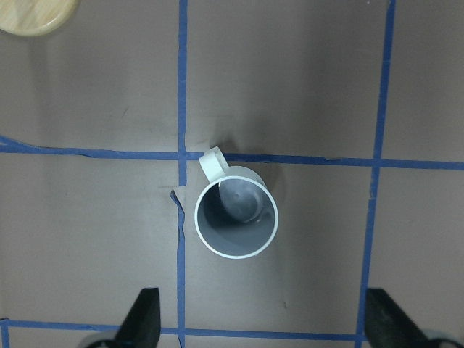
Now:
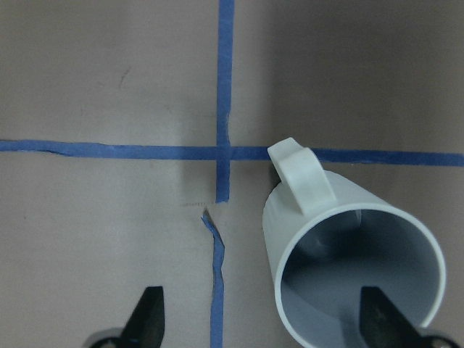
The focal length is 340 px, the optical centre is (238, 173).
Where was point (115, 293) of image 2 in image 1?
[118, 242]
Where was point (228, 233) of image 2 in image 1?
[186, 205]
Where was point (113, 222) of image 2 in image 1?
[118, 197]
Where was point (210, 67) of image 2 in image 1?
[174, 106]
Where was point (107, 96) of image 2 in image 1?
[115, 123]
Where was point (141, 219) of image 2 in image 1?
[134, 195]
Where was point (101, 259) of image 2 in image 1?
[110, 220]
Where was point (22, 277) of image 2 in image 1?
[62, 231]
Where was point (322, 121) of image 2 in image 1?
[239, 137]
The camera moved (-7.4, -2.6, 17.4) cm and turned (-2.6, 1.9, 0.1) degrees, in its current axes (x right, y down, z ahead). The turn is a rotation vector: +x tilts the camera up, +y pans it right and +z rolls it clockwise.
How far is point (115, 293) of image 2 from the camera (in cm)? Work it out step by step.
In image 1: (118, 242)
Lens distortion: small
With the camera's turn undone = (118, 242) rotated by (2.6, -1.9, -0.1) degrees = (106, 227)
Parallax in y = 227 - 293 = -66 px
Pixels from centre = 227 - 173 = 54 px
Depth = (focal length · move down - pixels from centre · move ahead) / parallax = (340 · (-2.6) - 54 · 17.4) / (-66) = (-884 - 939.6) / (-66) = -1823.6 / (-66) = 27.6 cm
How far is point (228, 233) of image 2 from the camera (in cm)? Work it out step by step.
In image 1: (186, 205)
Lens distortion: small
With the camera's turn undone = (186, 205) rotated by (2.6, -1.9, -0.1) degrees = (175, 190)
Parallax in x = 175 - 228 = -53 px
Pixels from centre = 175 - 238 = -63 px
Depth = (focal length · move right - pixels from centre · move ahead) / parallax = (340 · (-7.4) - (-63) · 17.4) / (-53) = (-2516 - (-1096.2)) / (-53) = -1419.8 / (-53) = 26.8 cm
